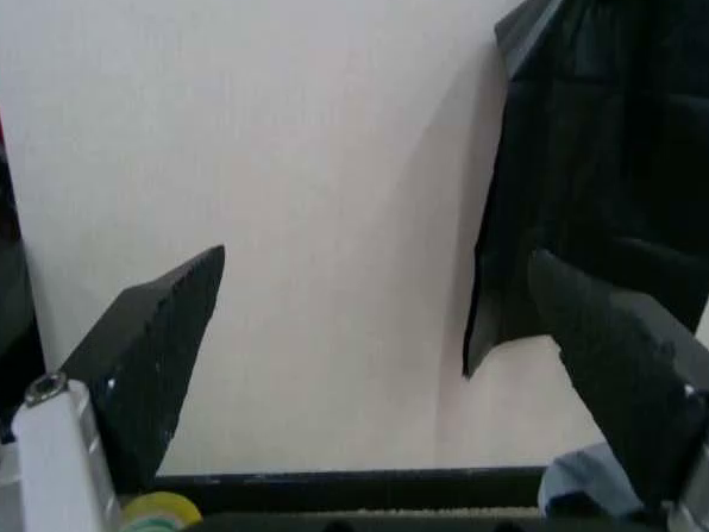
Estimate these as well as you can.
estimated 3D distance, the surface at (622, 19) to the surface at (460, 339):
299 mm.
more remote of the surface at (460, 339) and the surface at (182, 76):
The surface at (460, 339).
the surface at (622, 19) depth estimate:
369 mm.
